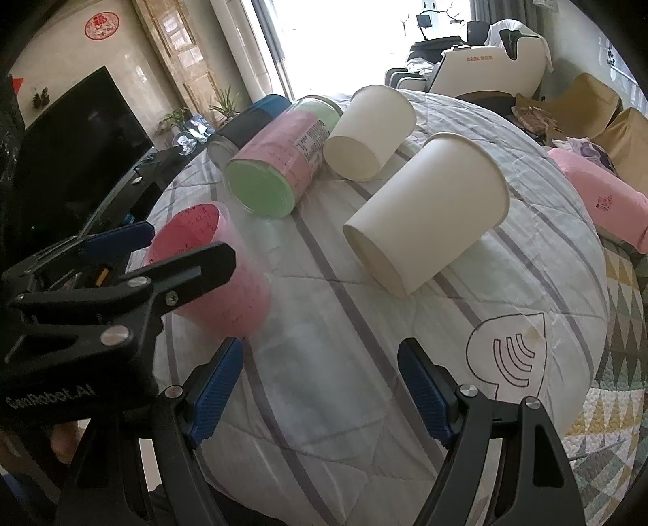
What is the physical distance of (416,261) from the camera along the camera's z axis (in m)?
0.110

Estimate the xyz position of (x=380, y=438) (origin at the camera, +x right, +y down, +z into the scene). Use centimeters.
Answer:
(3.1, 8.1, 10.3)

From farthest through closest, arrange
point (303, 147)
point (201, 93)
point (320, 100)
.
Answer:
point (201, 93), point (320, 100), point (303, 147)

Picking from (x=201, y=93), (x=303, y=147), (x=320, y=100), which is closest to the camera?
(x=303, y=147)

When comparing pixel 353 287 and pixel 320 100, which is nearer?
pixel 353 287

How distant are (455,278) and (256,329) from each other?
13.0 centimetres

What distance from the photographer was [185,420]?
6.2cm

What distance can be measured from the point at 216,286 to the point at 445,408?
0.096 meters

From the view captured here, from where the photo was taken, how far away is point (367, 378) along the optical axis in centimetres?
12.2

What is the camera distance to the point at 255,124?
23.2 centimetres

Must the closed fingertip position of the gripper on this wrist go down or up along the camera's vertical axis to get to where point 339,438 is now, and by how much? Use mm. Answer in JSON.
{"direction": "down", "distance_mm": 45}

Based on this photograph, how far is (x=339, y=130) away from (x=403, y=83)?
154.7cm

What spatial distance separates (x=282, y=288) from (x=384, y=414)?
0.101 m

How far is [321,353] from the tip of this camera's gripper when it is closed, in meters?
0.009

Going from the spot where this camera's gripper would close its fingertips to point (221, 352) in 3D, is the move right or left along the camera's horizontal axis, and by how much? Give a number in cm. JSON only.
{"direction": "left", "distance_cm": 4.2}

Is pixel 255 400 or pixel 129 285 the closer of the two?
pixel 129 285

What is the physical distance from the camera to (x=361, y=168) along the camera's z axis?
19.5 centimetres

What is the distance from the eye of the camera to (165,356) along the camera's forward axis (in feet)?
0.496

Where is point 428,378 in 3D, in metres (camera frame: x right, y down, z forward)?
(0.040, 0.037, 0.079)

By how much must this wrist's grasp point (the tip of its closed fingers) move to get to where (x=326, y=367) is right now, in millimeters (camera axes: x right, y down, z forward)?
(3, 13, 1)

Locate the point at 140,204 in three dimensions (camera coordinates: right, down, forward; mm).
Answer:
(-1112, -450, 1215)

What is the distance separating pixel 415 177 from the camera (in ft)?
0.383

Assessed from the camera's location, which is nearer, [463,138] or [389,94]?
[463,138]

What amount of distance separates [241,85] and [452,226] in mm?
2876

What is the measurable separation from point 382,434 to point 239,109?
277.7 cm

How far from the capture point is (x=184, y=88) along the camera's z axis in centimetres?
136.9

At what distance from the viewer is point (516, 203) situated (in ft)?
0.518
